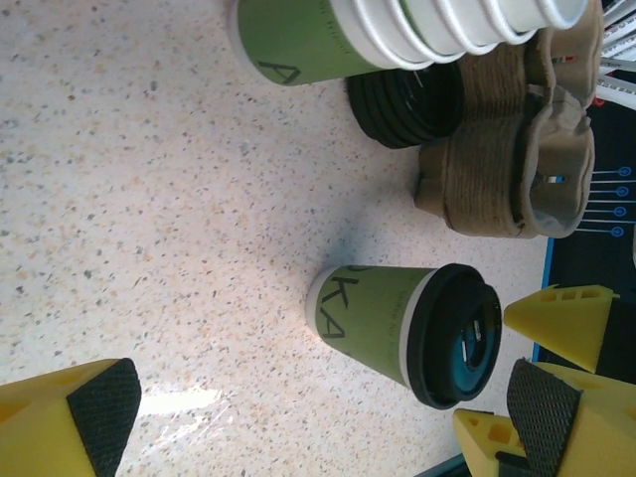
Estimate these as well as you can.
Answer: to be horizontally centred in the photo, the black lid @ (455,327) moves left.
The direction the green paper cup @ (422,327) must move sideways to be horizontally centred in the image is left.
